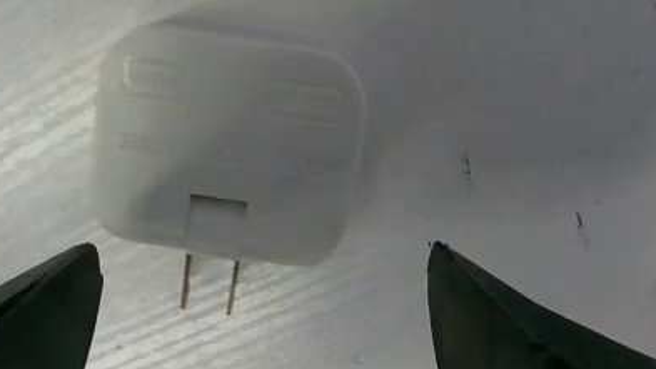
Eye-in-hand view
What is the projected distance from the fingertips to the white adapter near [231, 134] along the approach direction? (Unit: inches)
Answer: 1.2 in.
